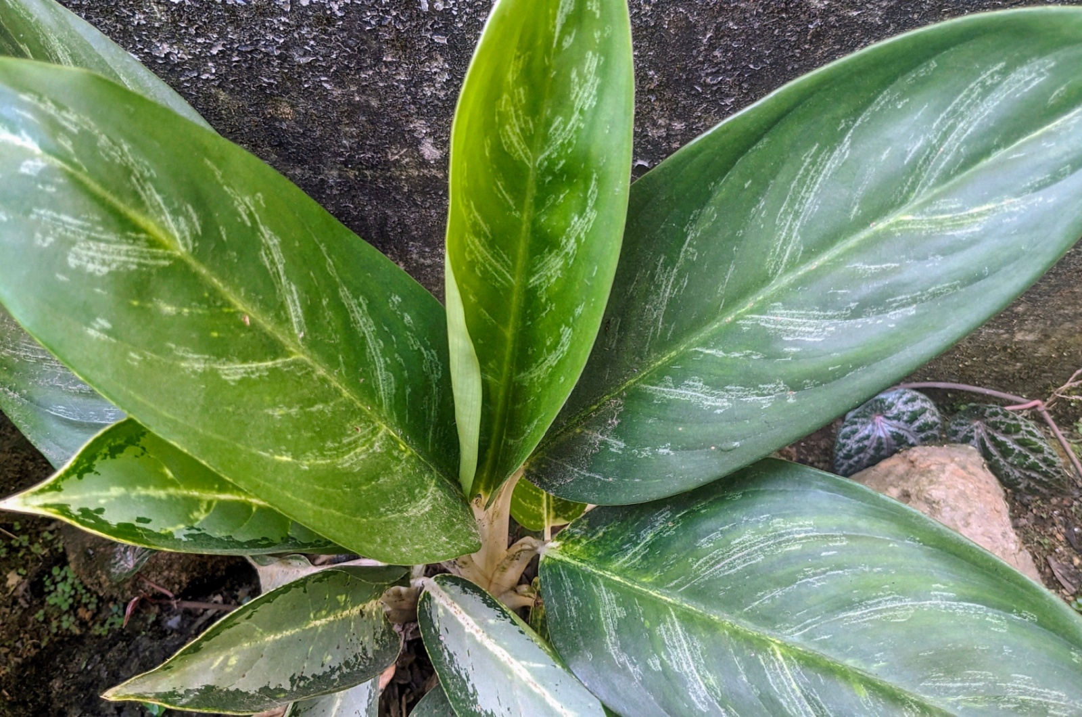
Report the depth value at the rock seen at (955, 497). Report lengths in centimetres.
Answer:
Roughly 28.5 cm from the viewpoint.
